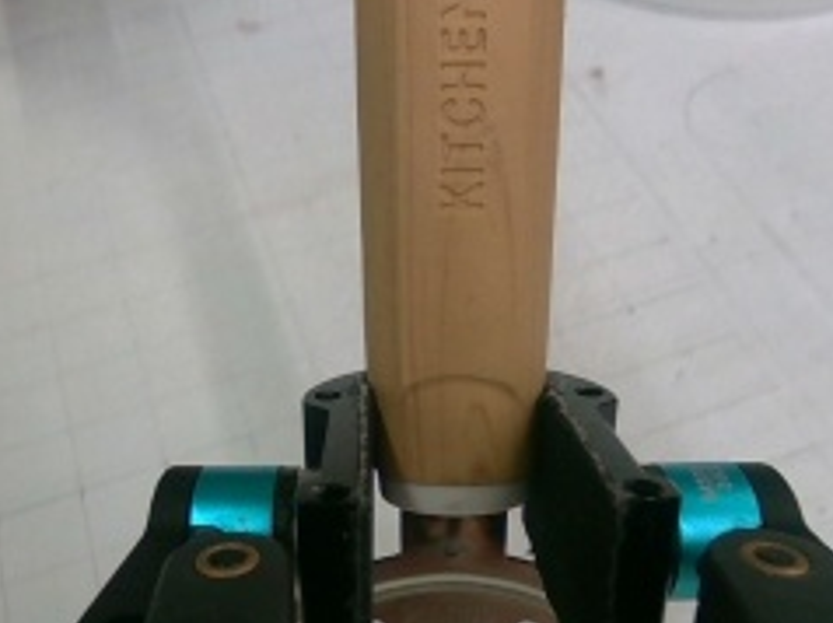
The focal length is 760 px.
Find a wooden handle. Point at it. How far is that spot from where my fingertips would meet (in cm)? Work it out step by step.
Where the fingertips would meet: at (433, 452), depth: about 11.2 cm
Wooden handle: at (460, 47), depth: about 8.7 cm
Forward = object depth - fingertip depth = 8.7 - 11.2 = -2.5 cm
Right of the fingertips: about 0.1 cm
Down from the fingertips: about -4.8 cm
Straight-line distance = sqrt(forward^2 + right^2 + down^2) = sqrt((-2.5)^2 + 0.1^2 + (-4.8)^2) = 5.4 cm
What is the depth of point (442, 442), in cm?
9.9
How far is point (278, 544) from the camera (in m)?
0.07
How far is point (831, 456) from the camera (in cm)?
20.1
